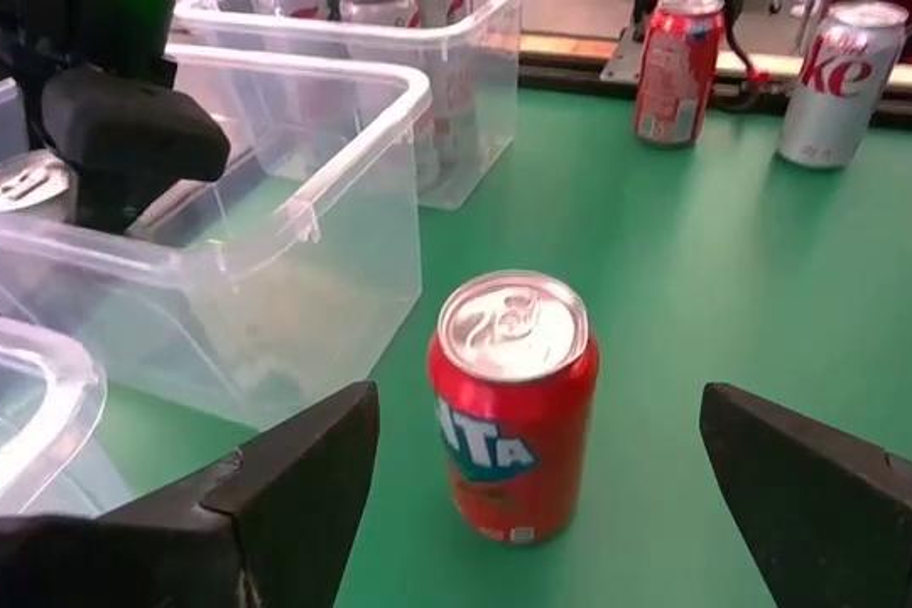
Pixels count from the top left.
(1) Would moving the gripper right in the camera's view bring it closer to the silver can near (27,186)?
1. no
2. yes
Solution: 1.
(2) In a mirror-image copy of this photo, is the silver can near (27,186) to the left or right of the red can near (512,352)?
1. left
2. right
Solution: 2.
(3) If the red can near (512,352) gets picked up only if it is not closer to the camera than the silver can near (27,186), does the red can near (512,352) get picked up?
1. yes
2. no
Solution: 2.
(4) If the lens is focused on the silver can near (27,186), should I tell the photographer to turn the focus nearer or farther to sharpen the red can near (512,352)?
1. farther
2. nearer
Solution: 2.
